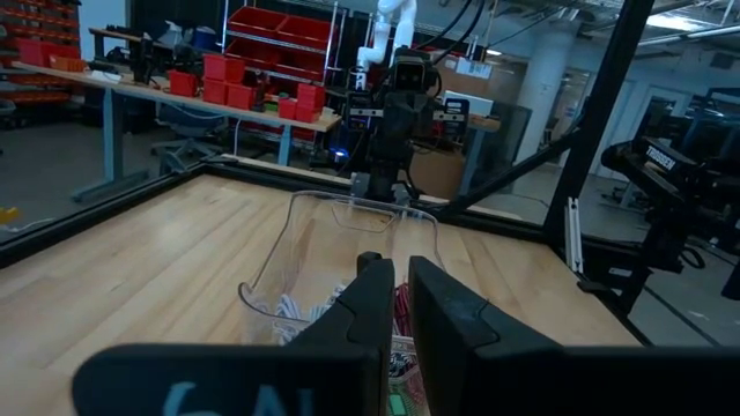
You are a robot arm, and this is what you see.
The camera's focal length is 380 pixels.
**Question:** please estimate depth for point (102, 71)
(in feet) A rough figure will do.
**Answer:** approx. 8 ft

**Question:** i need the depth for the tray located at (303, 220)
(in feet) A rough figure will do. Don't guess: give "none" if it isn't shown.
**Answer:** approx. 2 ft

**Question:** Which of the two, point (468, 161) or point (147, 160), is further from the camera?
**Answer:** point (147, 160)

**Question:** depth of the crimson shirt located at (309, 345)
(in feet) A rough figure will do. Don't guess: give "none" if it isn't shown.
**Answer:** none

